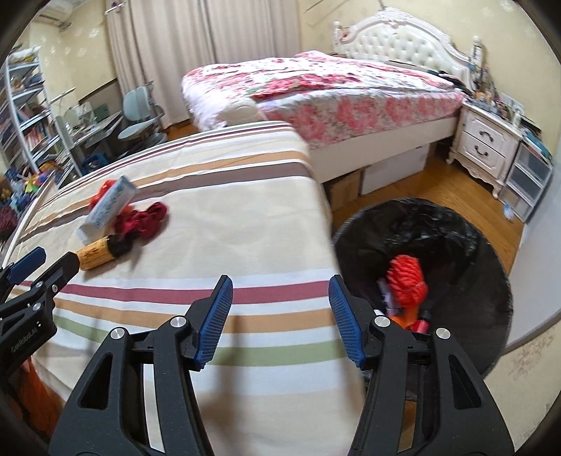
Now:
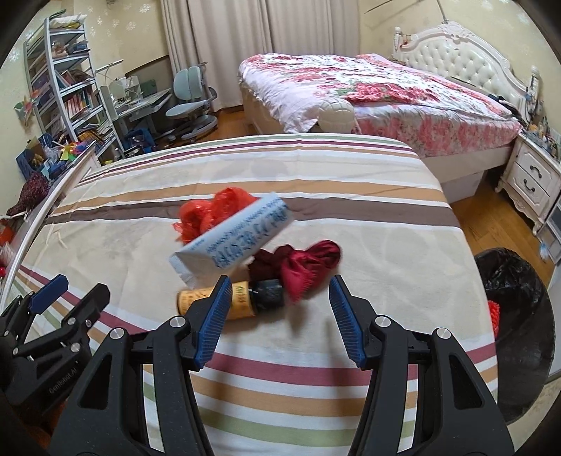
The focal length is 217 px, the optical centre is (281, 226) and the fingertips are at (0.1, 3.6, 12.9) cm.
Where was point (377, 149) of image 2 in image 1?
[252, 131]
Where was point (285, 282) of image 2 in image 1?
[124, 230]
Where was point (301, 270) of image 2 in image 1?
[132, 221]
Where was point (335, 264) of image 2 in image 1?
[160, 217]
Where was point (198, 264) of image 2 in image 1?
[89, 230]
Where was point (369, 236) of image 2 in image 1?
[202, 197]
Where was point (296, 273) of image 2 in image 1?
[130, 224]
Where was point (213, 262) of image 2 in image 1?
[94, 226]
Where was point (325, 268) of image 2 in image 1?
[151, 220]
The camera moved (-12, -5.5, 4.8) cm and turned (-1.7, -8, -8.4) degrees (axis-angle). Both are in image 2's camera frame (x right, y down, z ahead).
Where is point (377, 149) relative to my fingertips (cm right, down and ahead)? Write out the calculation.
In image 1: (252, 131)
Lens distortion: too large to triangulate
Depth ≈ 27.6 cm
Right of the camera ≈ 13.9 cm
Down from the camera ≈ -11.1 cm
Offset = (right, down, depth) - fingertips = (13.9, -11.1, 27.6) - (0.1, 3.6, 12.9) = (13.8, -14.7, 14.7) cm
Is that point where the fingertips would close? no
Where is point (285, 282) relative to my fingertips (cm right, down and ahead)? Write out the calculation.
In image 1: (124, 230)
Lens distortion: too large to triangulate
Depth ≈ 12.9 cm
Right of the camera = (x - centre x) · depth / focal length = (285 - 281) · 12.9 / 217 = 0.2 cm
Down from the camera = (y - centre y) · depth / focal length = (282 - 226) · 12.9 / 217 = 3.3 cm
Offset = (right, down, depth) - fingertips = (0.2, 3.3, 12.9) - (0.1, 3.6, 12.9) = (0.1, -0.3, 0.0) cm
Is that point where the fingertips would close? yes
